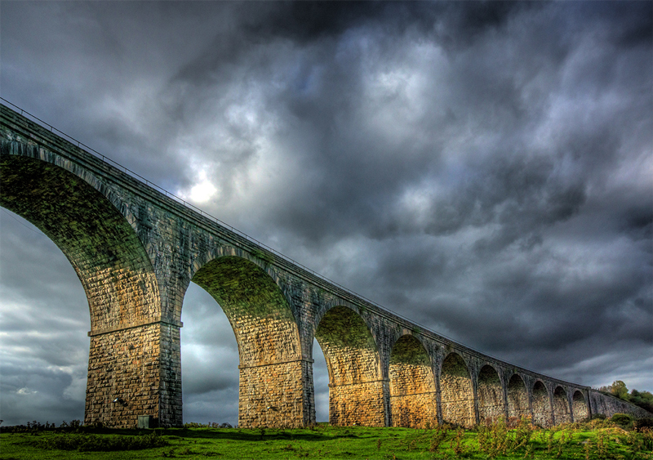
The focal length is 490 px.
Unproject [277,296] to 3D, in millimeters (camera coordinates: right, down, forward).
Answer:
(-2782, 3724, 27609)

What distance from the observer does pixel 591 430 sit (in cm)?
2708

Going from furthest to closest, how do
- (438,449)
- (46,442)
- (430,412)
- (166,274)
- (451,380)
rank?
1. (451,380)
2. (430,412)
3. (166,274)
4. (438,449)
5. (46,442)

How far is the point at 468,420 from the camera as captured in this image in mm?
48219

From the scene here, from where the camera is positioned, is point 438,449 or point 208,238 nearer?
point 438,449

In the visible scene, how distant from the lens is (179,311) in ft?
68.6

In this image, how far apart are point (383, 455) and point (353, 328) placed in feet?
66.8

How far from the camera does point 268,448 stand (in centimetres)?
1644

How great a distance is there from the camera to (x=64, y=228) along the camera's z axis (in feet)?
66.5

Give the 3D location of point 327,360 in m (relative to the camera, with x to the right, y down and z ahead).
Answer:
(0.10, 10.27, 38.53)

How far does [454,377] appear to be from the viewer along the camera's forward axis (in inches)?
2016

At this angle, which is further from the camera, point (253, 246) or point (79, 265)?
point (253, 246)

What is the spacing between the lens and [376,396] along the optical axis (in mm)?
35562

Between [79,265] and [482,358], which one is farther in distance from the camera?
[482,358]

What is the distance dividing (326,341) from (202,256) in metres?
17.5

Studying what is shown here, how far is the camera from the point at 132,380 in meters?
19.9

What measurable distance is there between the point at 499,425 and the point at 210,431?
1126 centimetres

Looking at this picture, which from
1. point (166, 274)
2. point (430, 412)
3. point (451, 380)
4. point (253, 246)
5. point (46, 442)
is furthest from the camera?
point (451, 380)

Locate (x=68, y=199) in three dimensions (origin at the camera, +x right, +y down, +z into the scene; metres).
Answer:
(-10.00, -1.17, 18.97)

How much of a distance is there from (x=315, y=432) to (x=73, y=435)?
38.9ft

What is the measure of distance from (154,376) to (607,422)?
42.2 meters

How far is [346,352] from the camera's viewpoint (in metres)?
37.2

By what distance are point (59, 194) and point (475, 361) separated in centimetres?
4496
